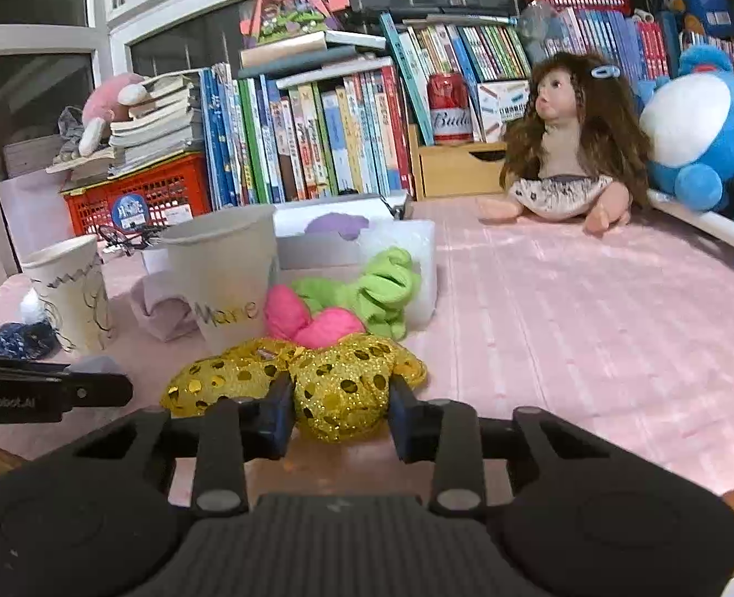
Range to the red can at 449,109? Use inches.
about 22.8 in
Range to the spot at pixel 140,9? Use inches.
about 29.1 in
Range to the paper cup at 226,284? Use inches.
about 8.9 in
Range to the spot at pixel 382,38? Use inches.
about 23.0 in
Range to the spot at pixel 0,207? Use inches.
about 22.1 in
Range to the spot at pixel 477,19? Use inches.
about 22.4 in
